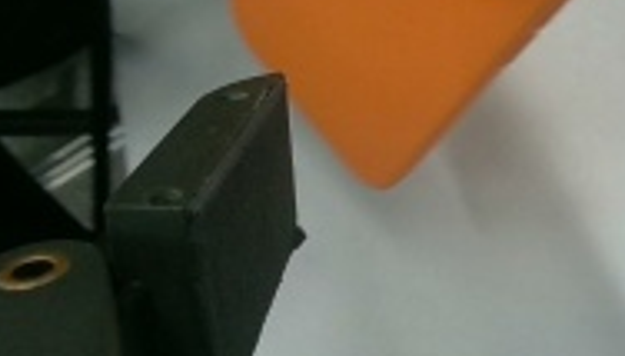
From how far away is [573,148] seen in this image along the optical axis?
8.76 inches

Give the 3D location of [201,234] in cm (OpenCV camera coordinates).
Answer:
(-1.1, 0.6, 7.6)

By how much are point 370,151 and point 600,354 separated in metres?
0.084

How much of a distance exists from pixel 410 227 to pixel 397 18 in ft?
0.341

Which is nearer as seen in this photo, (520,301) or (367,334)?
(520,301)

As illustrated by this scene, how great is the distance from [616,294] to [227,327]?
0.480 feet

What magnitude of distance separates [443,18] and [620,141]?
0.346 feet

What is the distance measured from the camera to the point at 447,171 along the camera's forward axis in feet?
0.804

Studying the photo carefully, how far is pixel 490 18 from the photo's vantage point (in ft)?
0.423

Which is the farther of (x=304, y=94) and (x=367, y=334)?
(x=367, y=334)

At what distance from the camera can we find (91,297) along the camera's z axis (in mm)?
74

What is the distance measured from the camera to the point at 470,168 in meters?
0.240

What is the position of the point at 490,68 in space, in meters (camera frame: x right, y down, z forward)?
(0.035, -0.022, 0.139)

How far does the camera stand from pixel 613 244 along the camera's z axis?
0.201 metres

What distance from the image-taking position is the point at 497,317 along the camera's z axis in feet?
0.692

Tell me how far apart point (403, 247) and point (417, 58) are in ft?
0.327

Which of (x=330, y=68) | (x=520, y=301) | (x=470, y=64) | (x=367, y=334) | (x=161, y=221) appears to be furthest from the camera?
(x=367, y=334)

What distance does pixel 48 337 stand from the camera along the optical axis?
69 millimetres

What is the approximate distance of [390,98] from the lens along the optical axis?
0.170m

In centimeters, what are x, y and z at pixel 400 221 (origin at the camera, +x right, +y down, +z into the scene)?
(3.1, 1.5, 24.6)

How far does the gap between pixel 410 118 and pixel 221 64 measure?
184 mm

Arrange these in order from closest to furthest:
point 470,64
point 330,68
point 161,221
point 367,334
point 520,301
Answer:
point 161,221
point 470,64
point 330,68
point 520,301
point 367,334

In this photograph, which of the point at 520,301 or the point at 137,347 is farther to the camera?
the point at 520,301
